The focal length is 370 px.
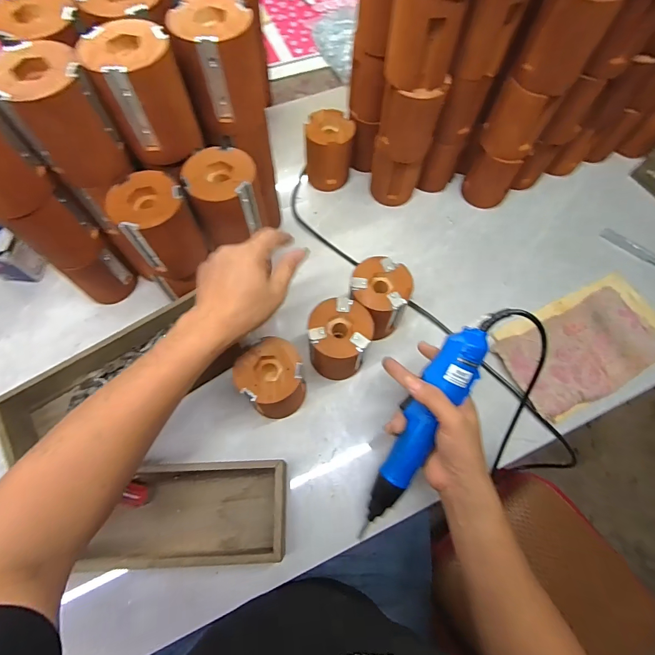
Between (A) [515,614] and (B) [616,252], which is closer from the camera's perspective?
(A) [515,614]

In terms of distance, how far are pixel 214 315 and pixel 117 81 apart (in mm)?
227

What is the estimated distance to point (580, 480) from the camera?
3.705 ft

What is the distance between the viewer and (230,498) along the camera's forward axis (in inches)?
17.90

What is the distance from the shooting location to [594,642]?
92.4 cm

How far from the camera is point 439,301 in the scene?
0.562 m

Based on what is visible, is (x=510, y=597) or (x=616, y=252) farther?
(x=616, y=252)

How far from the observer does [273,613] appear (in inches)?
15.42

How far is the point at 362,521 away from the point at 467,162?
1.932 ft

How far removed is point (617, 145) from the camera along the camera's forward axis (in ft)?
2.240

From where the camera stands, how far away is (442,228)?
0.638 metres

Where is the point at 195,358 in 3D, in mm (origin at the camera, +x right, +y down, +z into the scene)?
(-117, 28, 328)

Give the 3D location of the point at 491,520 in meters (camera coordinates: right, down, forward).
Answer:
(0.157, 0.184, 0.352)

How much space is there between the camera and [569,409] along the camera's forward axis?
0.484 meters

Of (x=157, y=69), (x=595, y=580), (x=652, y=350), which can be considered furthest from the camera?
(x=595, y=580)

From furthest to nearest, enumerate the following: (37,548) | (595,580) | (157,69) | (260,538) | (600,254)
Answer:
(595,580) → (600,254) → (260,538) → (157,69) → (37,548)

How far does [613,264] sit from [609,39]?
0.316m

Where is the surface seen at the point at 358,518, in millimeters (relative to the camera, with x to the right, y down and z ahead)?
(37, 230, 444)

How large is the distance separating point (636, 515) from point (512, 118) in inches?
47.06

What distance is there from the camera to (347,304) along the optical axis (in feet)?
1.486

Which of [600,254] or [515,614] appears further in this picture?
[600,254]

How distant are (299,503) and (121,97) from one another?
47.3 cm
